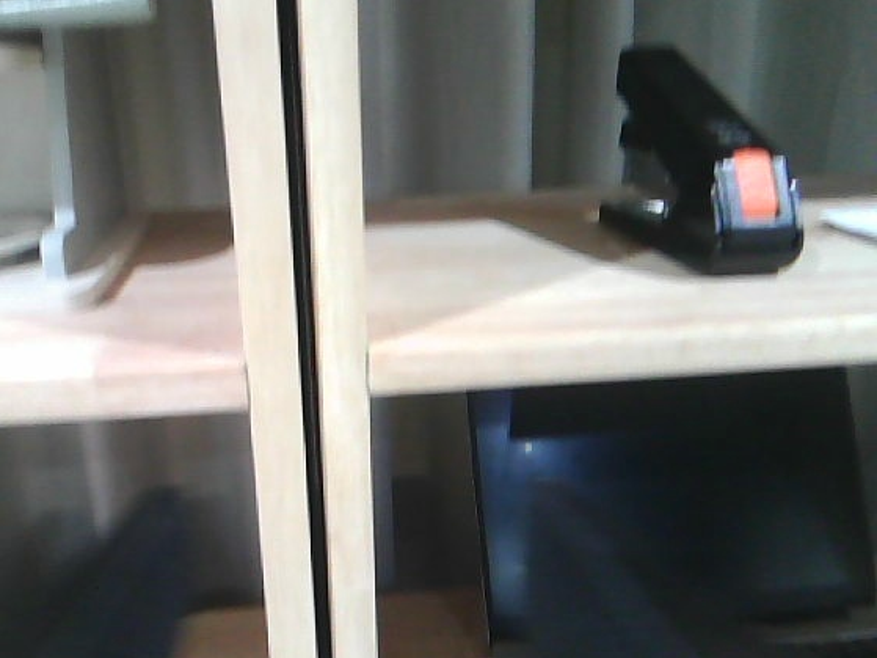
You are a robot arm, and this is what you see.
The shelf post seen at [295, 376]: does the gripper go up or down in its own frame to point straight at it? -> You'd move down.
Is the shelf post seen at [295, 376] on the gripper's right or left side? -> Left, judging by the image.
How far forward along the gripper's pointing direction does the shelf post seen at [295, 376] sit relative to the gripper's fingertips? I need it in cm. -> 14.0 centimetres in the pointing direction.
